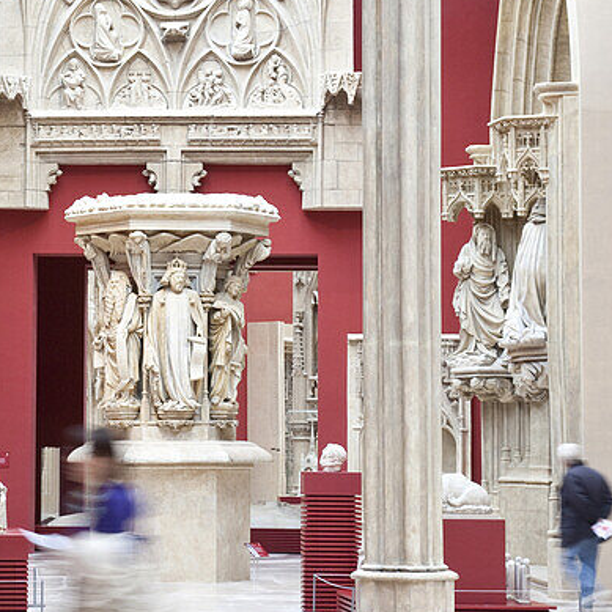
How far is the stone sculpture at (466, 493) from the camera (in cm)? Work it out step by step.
Endpoints: (441, 499), (491, 499)
Physical size ≈ 34.4 cm
Apparent size = 491 - 441 = 50 px
Focal length ≈ 2090 px
Distance = focal length * physical size / apparent size = 2090 * 34.4 / 50 = 1437.9 cm
